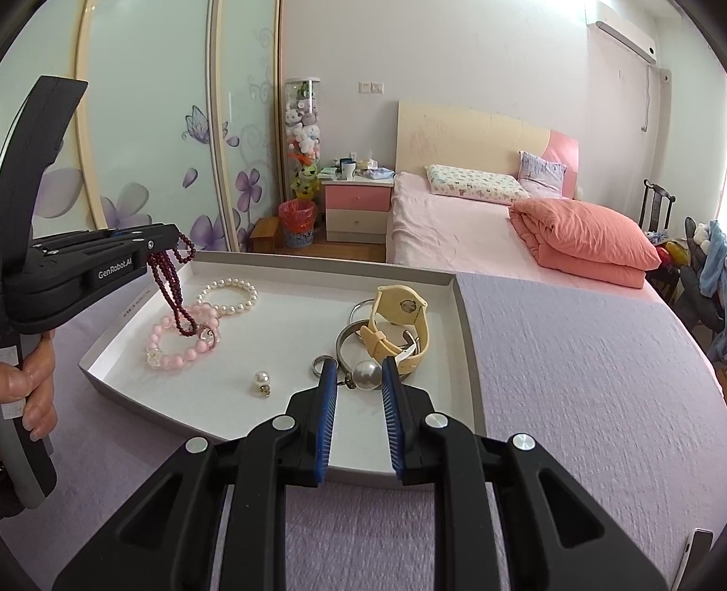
For this image, determine the depth of the pink bed @ 477,225. I need it in cm. Tell me briefly.
Roughly 127.3 cm.
How far does the nightstand @ 356,211 lie from the point of view of this shot (cm)? Answer in a sentence.
Its depth is about 187.9 cm.
Give the 3D distance separating the purple table @ 570,389 and the cream watch @ 398,328. I need it in cm. Tell me briefly.
Roughly 17.9 cm in a straight line.
I need to know which of the cream watch @ 398,328 and the point at 181,175 is farther from the camera. Tell me briefly.
Looks like the point at 181,175.
Estimate how far from the lens the purple table @ 570,389 is. I need it in cm. Tell me briefly.
20.4 cm or so.
